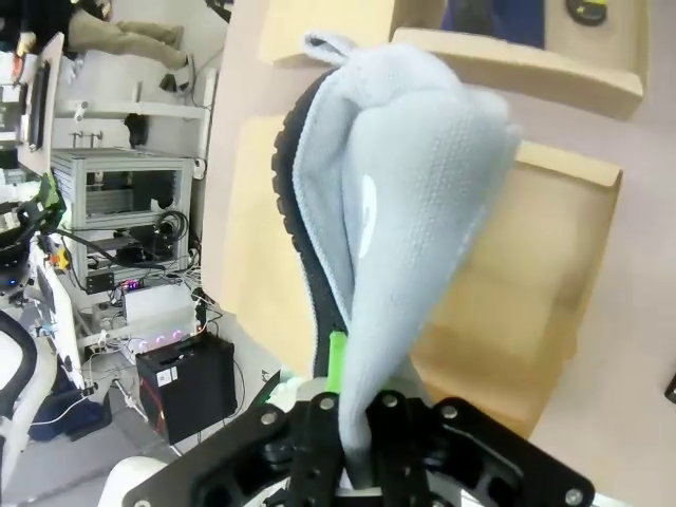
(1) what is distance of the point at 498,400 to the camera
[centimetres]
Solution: roughly 32.4 centimetres
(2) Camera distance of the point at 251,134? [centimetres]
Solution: roughly 39.9 centimetres
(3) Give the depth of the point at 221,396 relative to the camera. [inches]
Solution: roughly 79.2 inches
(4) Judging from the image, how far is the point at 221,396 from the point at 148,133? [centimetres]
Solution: roughly 181.5 centimetres
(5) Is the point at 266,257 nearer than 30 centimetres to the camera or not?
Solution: no
